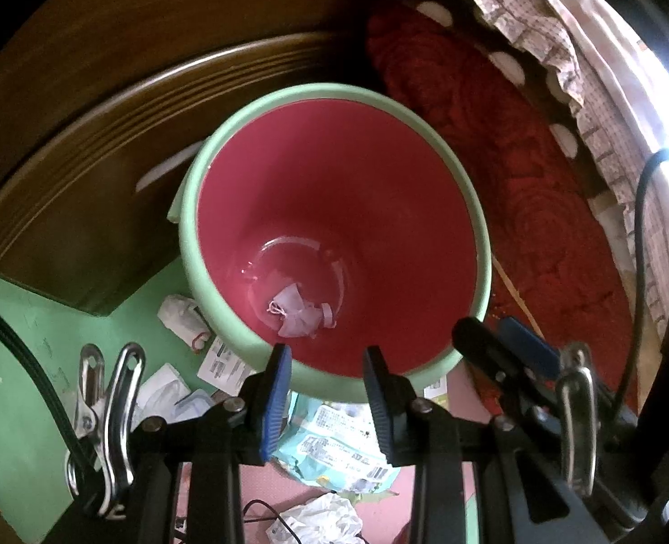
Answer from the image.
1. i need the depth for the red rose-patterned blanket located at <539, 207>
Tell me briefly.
Roughly 0.209m from the viewpoint.
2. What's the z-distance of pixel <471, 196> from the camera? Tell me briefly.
Close to 0.222m.
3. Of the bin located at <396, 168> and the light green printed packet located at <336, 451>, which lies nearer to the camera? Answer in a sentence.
The bin is closer.
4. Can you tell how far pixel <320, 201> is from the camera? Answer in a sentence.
Pixel <320, 201> sits about 0.310m away.
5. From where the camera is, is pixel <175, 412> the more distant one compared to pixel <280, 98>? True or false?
True
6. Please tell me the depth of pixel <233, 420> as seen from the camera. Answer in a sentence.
It's 0.069m away.
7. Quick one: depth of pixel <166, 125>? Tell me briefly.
Roughly 0.158m.
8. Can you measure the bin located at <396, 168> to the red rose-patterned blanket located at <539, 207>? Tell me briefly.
0.150m or so.
